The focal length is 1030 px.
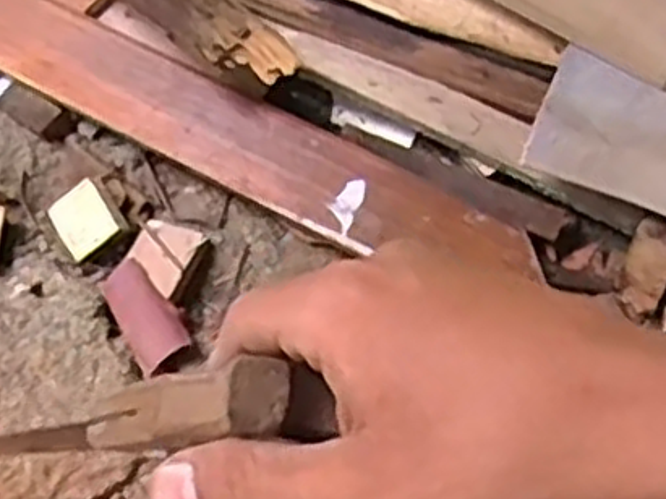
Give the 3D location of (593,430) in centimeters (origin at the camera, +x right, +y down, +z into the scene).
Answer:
(5.8, 4.0, 22.9)

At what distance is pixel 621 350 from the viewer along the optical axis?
23.8 centimetres

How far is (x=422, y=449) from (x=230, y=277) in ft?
2.17

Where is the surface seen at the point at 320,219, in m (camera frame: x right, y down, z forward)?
(-0.010, -0.025, 0.855)

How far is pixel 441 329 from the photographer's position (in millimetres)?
244

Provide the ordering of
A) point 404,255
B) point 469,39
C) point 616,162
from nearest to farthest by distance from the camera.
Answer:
1. point 404,255
2. point 616,162
3. point 469,39

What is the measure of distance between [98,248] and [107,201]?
1.62 inches

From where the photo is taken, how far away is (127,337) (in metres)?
0.85

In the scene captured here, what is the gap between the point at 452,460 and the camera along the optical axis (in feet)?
0.76

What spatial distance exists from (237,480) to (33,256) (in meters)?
0.68

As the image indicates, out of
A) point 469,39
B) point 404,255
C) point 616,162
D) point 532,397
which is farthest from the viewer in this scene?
point 469,39

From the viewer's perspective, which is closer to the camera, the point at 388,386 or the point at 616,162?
the point at 388,386

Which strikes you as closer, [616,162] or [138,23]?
[616,162]

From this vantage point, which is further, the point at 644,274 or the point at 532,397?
the point at 644,274

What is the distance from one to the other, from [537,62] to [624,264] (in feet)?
0.64

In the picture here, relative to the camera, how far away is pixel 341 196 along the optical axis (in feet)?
2.81

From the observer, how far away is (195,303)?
88.5 cm

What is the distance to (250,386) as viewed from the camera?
26.4cm

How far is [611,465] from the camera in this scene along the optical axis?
0.23 m

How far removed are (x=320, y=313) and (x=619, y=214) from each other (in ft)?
2.09

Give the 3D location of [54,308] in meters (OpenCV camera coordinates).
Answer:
(-0.228, 0.048, 0.866)

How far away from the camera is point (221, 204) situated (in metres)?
0.91

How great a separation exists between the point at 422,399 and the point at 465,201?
0.62 meters
